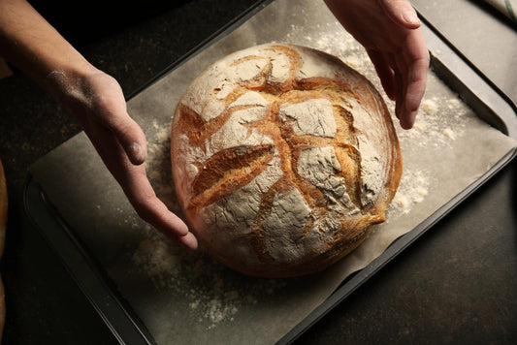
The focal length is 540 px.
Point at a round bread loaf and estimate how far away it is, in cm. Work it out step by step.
Position in the image: (283, 160)
Edge pixels: (266, 46), (299, 274)
Apparent span = sqrt((299 - 266)^2 + (274 - 46)^2) = 230 px
Physical span: about 23.5 cm
Depth = focal length * physical span / apparent span = 540 * 23.5 / 230 = 55.2 cm
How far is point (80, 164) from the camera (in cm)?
67.2
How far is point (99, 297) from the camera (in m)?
0.627
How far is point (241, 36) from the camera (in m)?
0.710
